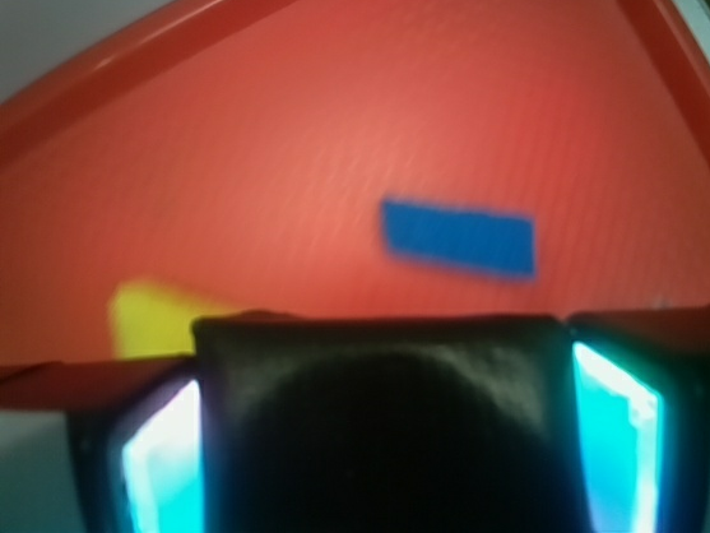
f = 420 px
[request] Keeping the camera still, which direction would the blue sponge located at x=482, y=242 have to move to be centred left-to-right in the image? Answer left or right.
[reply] left
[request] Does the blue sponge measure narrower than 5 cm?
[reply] yes
